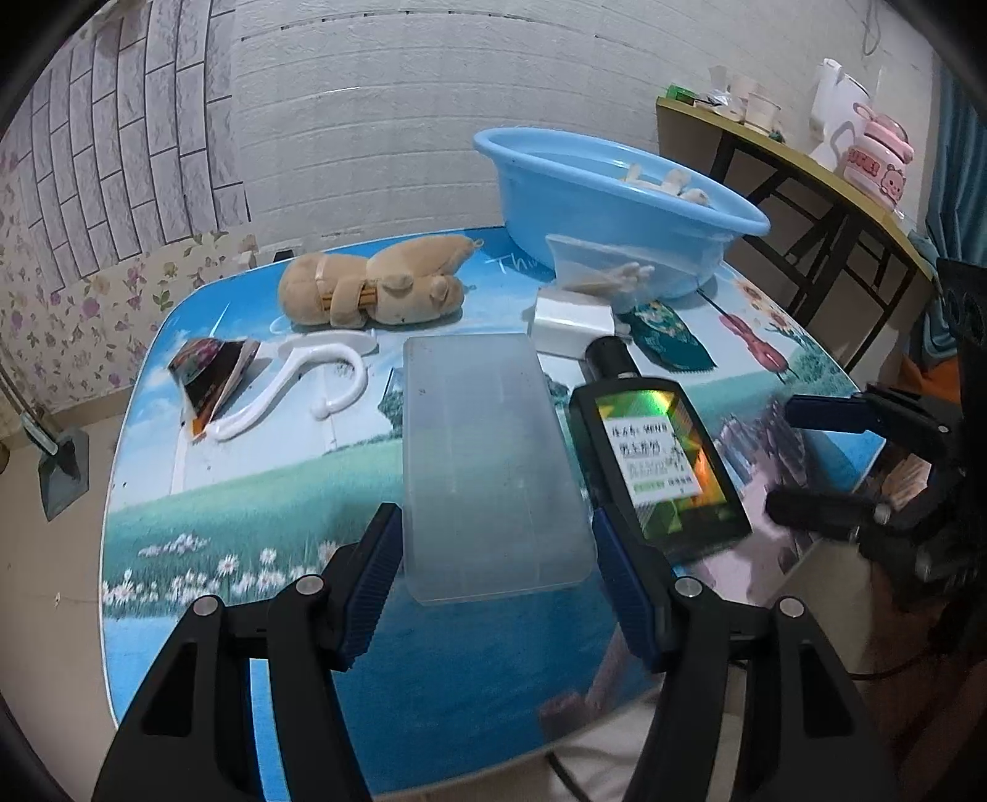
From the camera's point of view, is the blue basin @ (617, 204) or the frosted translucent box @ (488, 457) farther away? The blue basin is deeper.
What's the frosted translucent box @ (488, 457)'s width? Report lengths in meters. Maybe 0.058 meters.
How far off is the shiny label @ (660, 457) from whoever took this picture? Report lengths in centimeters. Somewhere near 14.4 centimeters.
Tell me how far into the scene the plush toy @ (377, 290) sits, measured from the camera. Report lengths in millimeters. It's roughly 189 millimeters from the lens.
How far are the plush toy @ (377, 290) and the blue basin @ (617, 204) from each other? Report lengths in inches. Somewhere around 5.7 inches.
